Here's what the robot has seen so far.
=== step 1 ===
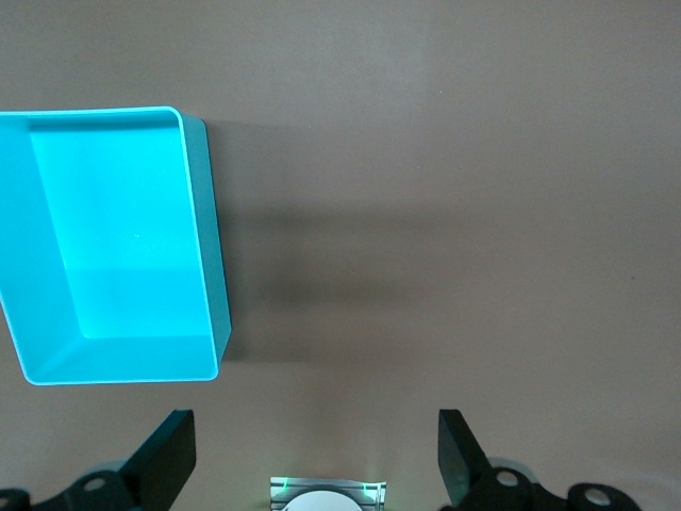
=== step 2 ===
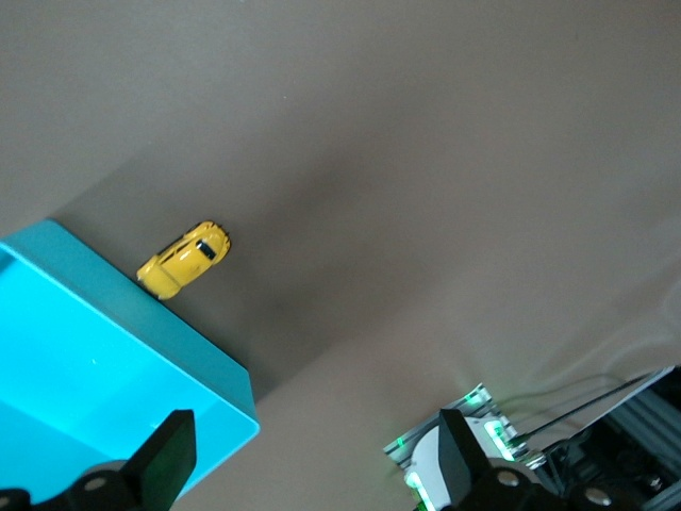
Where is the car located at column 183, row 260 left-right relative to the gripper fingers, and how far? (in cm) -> 16.1 cm left
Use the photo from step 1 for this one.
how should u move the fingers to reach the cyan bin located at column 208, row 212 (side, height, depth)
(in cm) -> 15.6 cm left, 9.0 cm up, 34.7 cm forward
